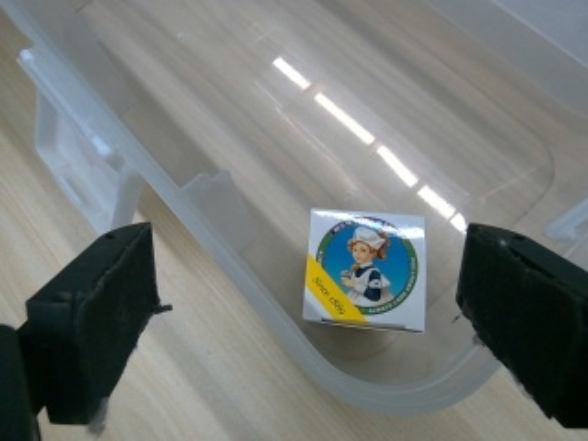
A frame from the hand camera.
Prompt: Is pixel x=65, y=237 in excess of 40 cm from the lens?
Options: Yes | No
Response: No

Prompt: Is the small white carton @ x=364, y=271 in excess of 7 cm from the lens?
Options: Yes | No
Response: Yes

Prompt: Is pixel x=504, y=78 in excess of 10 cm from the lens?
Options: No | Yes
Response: Yes

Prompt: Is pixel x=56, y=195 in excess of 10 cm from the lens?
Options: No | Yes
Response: Yes

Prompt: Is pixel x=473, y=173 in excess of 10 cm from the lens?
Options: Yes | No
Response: Yes

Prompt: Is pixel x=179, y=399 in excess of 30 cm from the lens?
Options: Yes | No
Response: No

